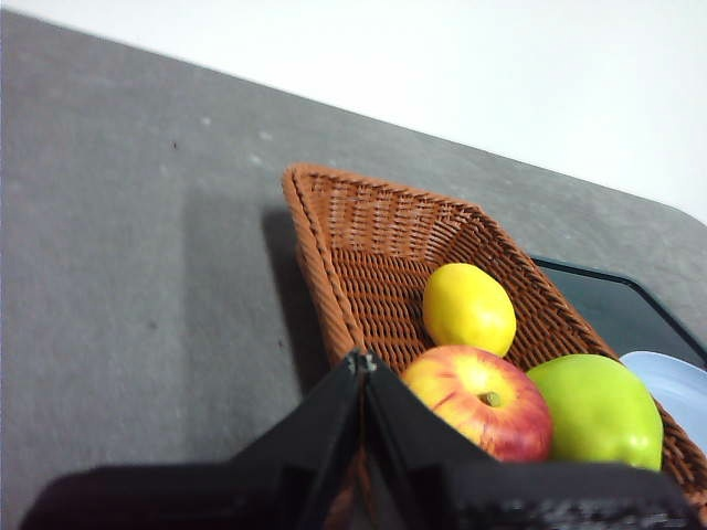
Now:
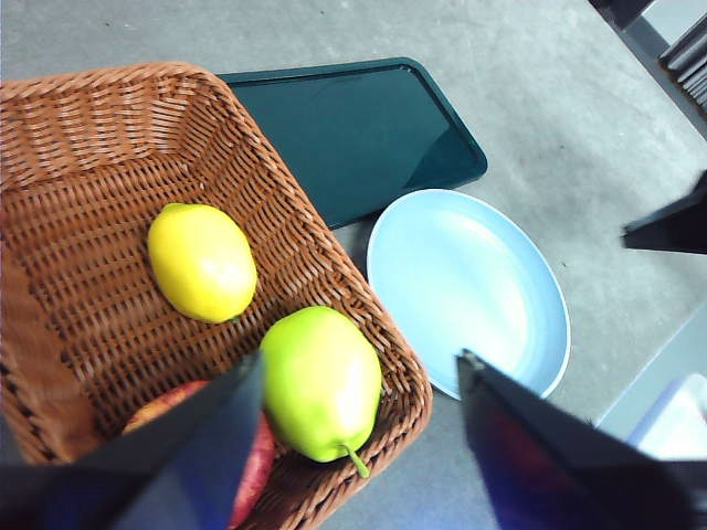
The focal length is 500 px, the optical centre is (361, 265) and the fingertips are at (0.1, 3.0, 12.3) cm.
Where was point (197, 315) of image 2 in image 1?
[461, 341]
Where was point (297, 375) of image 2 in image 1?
[577, 383]
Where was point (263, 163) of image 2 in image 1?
[521, 266]
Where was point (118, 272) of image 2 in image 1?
[391, 313]
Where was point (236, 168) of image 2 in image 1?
[493, 274]
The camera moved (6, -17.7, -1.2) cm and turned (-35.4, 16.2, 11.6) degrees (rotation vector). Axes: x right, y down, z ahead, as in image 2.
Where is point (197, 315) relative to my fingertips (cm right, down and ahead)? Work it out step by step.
In image 1: (461, 341)
Lens distortion: small
Without the rotation = (461, 341) rotated by (35.4, -16.2, -11.6) degrees = (297, 5)
Shift in y = 5 - 315 = -310 px
Pixels from centre = 5 - 265 = -260 px
Depth = (focal length * move down - pixels from centre * move ahead) / shift = (500 * (-17.7) - (-260) * (-1.2)) / (-310) = (-8850 - 312) / (-310) = -9162 / (-310) = 29.6 cm
Right of the camera = (x - centre x) * depth / focal length = (197 - 361) * 29.6 / 500 = -9.7 cm
Down from the camera = (y - centre y) * depth / focal length = (315 - 265) * 29.6 / 500 = 3.0 cm
Offset = (right, down, depth) - fingertips = (-9.7, 3.0, 29.6) - (0.1, 3.0, 12.3) = (-9.8, 0.0, 17.3) cm
Between the fingers? no
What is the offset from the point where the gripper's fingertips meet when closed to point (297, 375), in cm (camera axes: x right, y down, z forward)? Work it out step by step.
In image 1: (577, 383)
Lens distortion: small
Without the rotation = (577, 383) rotated by (35.4, -16.2, -11.6) degrees = (416, 32)
Shift in y = 32 - 375 = -343 px
Pixels from centre = 32 - 265 = -233 px
Depth = (focal length * move down - pixels from centre * move ahead) / shift = (500 * (-17.7) - (-233) * (-1.2)) / (-343) = (-8850 - 279.6) / (-343) = -9129.6 / (-343) = 26.6 cm
Right of the camera = (x - centre x) * depth / focal length = (297 - 361) * 26.6 / 500 = -3.4 cm
Down from the camera = (y - centre y) * depth / focal length = (375 - 265) * 26.6 / 500 = 5.9 cm
Offset = (right, down, depth) - fingertips = (-3.4, 5.9, 26.6) - (0.1, 3.0, 12.3) = (-3.5, 2.9, 14.3) cm
Between the fingers? no
